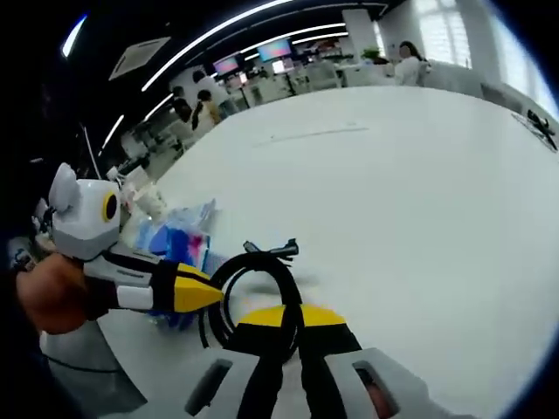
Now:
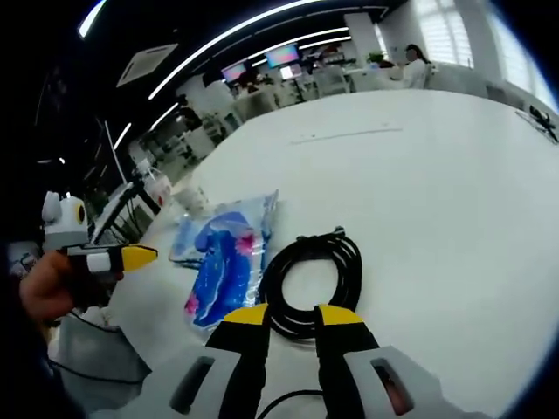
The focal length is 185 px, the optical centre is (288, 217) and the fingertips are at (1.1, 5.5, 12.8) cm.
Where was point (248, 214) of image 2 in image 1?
[190, 222]
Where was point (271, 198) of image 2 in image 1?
[206, 208]
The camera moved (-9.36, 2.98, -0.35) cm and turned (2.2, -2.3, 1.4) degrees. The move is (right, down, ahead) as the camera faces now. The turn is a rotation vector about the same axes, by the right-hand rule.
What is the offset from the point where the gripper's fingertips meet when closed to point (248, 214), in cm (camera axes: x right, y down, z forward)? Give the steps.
In image 1: (190, 222)
Lens distortion: too large to triangulate
Depth ≈ 29.7 cm
Right of the camera = (x - centre x) × depth / focal length = (248 - 288) × 29.7 / 185 = -6.4 cm
Down from the camera = (y - centre y) × depth / focal length = (214 - 217) × 29.7 / 185 = -0.5 cm
From the fingertips = (right, down, depth) - fingertips = (-6.4, -0.5, 29.7) - (1.1, 5.5, 12.8) = (-7.5, -6.0, 16.9) cm
If I closed now, would that point be between the fingertips? no
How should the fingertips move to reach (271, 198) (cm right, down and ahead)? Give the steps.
In image 1: (206, 208)
Lens distortion: too large to triangulate
Depth ≈ 29.3 cm
Right of the camera = (x - centre x) × depth / focal length = (271 - 288) × 29.3 / 185 = -2.7 cm
Down from the camera = (y - centre y) × depth / focal length = (198 - 217) × 29.3 / 185 = -3.0 cm
From the fingertips = (right, down, depth) - fingertips = (-2.7, -3.0, 29.3) - (1.1, 5.5, 12.8) = (-3.8, -8.5, 16.5) cm
If I closed now, would that point be between the fingertips? no
